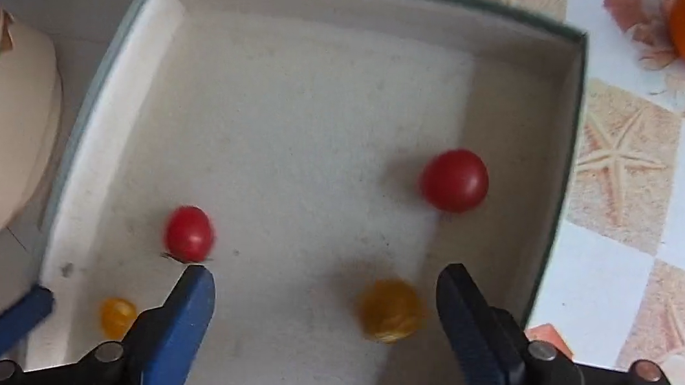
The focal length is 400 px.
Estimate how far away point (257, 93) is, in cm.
18.1
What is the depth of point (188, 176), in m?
0.183
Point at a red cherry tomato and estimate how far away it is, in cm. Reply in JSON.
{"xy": [454, 180], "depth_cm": 12.8}
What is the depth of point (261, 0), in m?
0.178
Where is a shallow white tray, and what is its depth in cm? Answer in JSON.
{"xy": [292, 107], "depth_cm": 17.4}
